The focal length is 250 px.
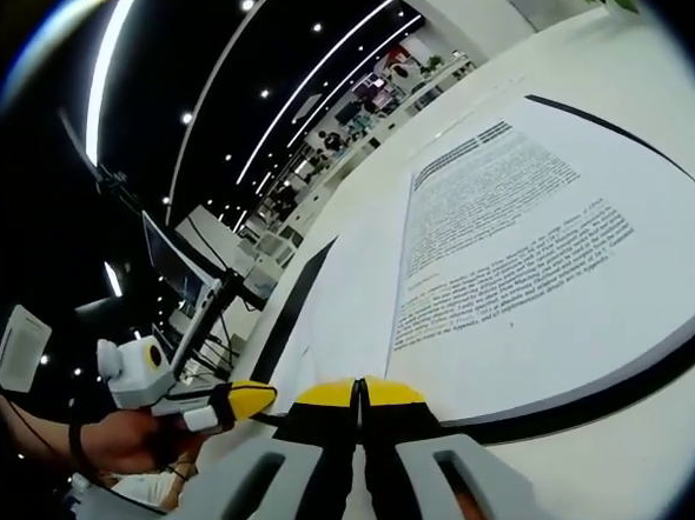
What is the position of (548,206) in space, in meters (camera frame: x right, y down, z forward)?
(0.102, -0.029, 0.094)

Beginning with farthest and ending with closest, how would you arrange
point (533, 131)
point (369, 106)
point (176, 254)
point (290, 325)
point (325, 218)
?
1. point (369, 106)
2. point (325, 218)
3. point (176, 254)
4. point (290, 325)
5. point (533, 131)

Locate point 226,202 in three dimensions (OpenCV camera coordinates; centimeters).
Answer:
(-279.0, -134.6, 519.1)

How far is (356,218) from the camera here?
0.423 m

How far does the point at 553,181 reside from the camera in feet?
0.325

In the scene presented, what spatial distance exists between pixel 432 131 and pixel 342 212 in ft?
0.921

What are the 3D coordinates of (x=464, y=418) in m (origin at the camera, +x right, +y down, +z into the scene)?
(0.043, 0.058, 0.071)

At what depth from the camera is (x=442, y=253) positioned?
0.149m

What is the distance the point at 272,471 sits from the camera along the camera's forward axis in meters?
0.047

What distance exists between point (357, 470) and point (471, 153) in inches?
10.59

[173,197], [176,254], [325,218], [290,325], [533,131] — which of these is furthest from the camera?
[173,197]

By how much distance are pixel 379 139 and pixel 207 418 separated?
2.451m

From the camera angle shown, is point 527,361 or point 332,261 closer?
point 527,361

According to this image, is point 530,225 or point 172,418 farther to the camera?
point 172,418

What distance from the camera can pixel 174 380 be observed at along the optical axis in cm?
21.7

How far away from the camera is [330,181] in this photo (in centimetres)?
278.2

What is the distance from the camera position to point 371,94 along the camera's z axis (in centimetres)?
418.2

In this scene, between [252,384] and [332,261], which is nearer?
[252,384]

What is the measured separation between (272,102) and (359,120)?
1948 mm

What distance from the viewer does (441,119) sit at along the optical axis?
0.456 meters

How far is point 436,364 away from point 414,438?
0.147 ft

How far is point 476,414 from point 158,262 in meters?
0.784

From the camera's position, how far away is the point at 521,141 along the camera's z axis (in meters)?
0.149
